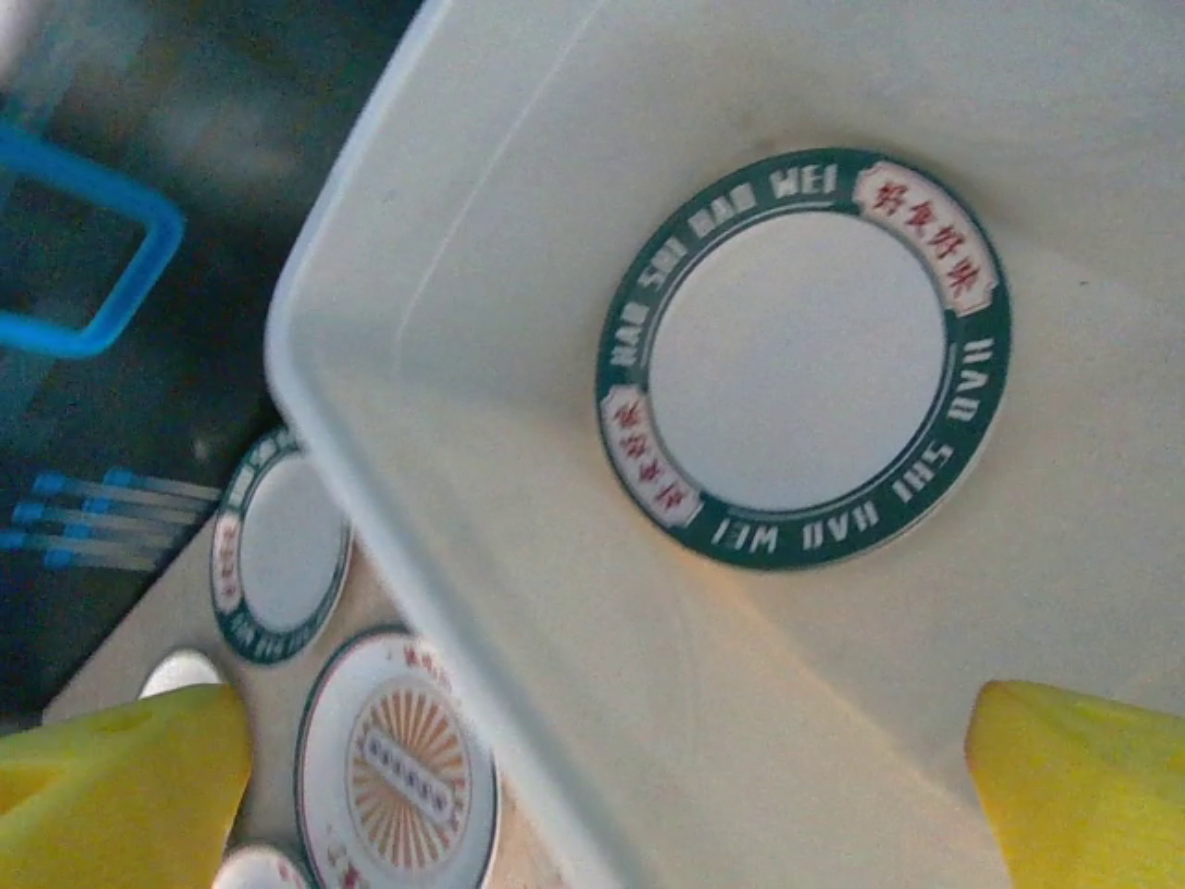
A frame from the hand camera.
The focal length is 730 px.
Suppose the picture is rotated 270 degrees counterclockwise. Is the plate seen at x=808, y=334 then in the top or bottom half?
bottom
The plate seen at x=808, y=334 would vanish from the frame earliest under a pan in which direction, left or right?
left
